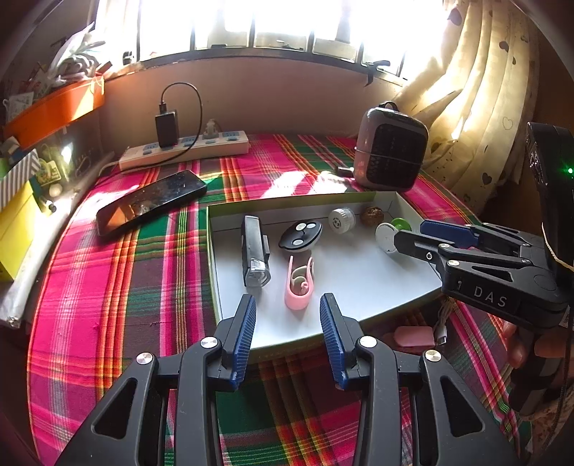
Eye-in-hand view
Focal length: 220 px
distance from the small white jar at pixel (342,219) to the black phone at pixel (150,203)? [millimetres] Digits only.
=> 234
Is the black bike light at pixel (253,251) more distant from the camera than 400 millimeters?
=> No
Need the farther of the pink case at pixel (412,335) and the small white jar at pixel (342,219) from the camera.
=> small white jar
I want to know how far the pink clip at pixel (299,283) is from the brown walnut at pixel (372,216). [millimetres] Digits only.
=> 128
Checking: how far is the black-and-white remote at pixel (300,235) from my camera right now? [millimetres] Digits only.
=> 213
